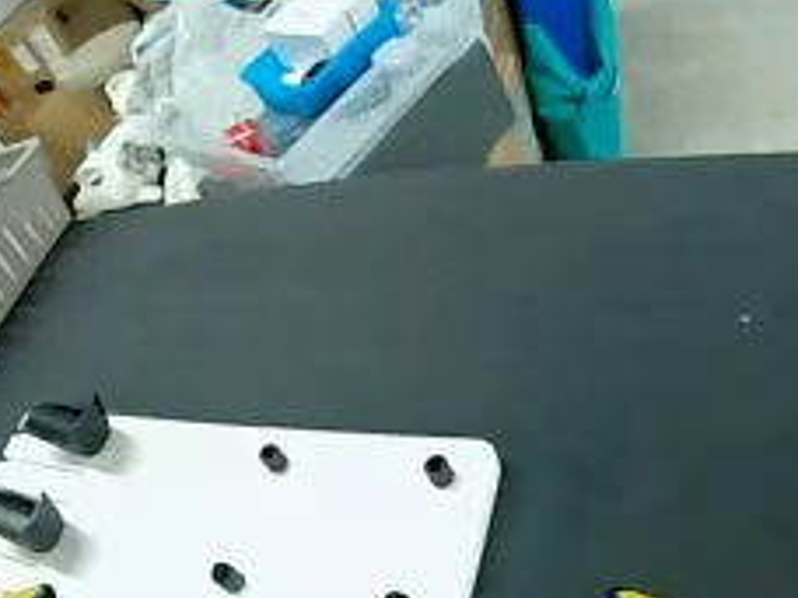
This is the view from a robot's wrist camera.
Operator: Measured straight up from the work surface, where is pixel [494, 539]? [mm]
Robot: 0 millimetres
